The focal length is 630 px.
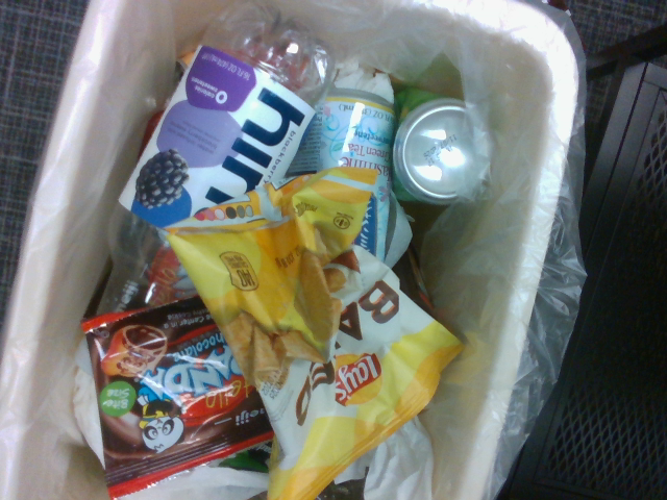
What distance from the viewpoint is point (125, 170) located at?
0.344 metres

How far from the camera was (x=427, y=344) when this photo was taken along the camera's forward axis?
32.3 cm

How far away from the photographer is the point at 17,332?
11.59 inches

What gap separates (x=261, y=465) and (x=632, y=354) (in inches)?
16.87

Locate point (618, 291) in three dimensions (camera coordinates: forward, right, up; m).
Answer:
(0.614, 0.273, -0.046)

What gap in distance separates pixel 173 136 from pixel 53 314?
0.104 m

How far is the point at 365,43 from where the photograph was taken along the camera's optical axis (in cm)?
34.0

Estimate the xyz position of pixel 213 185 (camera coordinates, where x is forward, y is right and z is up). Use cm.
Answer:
(31.6, -6.1, 2.9)

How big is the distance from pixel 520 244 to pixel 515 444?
0.105 meters

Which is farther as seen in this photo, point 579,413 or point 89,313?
point 579,413

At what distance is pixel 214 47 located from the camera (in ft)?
1.093

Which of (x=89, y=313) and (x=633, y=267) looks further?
(x=633, y=267)

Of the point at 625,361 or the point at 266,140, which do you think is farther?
the point at 625,361

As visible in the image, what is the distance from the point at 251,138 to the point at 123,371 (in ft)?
0.449

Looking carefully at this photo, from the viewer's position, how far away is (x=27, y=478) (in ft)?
1.043

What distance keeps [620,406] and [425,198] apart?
1.320 feet

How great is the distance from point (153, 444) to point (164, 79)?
0.655 ft

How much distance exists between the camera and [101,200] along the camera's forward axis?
32.3 centimetres

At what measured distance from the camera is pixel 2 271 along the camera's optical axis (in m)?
0.664

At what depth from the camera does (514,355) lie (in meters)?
0.304

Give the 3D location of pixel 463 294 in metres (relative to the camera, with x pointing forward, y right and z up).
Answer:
(0.355, 0.072, -0.028)
